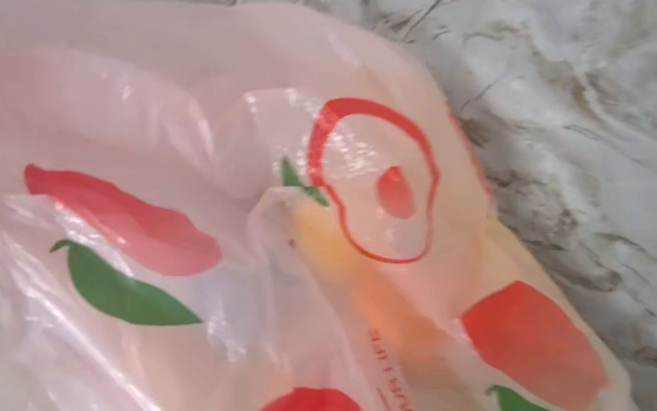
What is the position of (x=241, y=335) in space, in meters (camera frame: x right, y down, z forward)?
(-0.025, 0.034, 0.146)

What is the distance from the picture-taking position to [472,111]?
1.095 ft

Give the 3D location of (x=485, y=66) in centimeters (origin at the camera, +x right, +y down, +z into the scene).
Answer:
(9.1, -7.6, 34.2)

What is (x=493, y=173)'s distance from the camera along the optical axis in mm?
321

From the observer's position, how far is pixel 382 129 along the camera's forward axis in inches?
8.45

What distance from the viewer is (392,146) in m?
0.213

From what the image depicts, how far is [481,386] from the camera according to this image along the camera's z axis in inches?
7.84

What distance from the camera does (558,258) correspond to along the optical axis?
0.991ft

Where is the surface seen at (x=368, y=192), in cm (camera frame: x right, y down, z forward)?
(1.4, -0.4, 20.6)

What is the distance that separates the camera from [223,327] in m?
0.144

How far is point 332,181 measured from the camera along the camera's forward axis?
20.5cm

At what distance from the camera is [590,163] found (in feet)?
1.042
